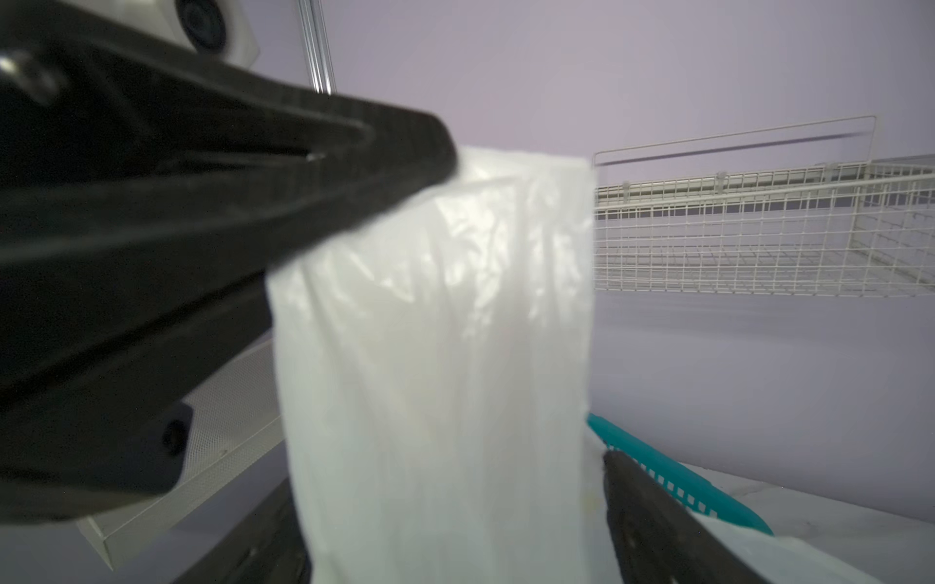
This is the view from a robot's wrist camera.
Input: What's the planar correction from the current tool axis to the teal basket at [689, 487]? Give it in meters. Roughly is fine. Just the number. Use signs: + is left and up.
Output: (-0.25, -0.26)
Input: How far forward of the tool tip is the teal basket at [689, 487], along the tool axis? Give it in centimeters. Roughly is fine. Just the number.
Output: 16
